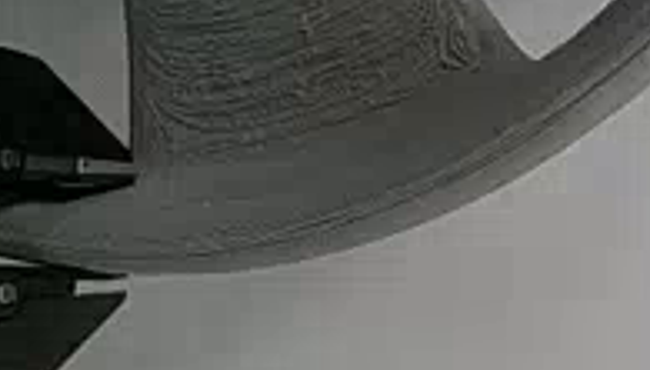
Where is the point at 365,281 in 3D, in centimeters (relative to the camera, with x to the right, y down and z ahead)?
(1.3, 3.1, 23.3)

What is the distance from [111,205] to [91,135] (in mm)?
13

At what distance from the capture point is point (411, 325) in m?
0.228

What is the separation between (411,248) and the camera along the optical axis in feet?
0.742

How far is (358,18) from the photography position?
135 mm

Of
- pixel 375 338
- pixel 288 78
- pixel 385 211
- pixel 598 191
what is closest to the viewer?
pixel 385 211

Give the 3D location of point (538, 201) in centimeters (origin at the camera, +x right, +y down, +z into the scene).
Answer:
(6.4, 0.5, 21.0)

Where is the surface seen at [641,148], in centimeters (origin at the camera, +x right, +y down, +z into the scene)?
(9.1, -1.1, 19.8)

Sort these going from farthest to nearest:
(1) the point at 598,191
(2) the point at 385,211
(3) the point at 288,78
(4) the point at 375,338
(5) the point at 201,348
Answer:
1. (5) the point at 201,348
2. (4) the point at 375,338
3. (1) the point at 598,191
4. (3) the point at 288,78
5. (2) the point at 385,211

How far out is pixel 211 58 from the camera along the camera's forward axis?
0.143 meters

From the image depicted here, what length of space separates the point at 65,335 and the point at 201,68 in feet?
0.179

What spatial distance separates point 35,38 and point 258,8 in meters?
0.156

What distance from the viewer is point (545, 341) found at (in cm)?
21.3

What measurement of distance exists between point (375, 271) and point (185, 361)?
7.9 cm

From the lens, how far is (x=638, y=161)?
199 millimetres

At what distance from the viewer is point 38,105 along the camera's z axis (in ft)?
0.405

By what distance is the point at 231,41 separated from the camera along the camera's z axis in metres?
0.142

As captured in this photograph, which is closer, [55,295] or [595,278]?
[55,295]

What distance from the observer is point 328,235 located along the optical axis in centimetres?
11.1

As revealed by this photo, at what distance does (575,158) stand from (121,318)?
0.168 metres

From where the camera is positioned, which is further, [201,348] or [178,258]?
[201,348]

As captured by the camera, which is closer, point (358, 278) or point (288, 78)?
point (288, 78)

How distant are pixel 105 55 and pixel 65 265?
0.147 meters
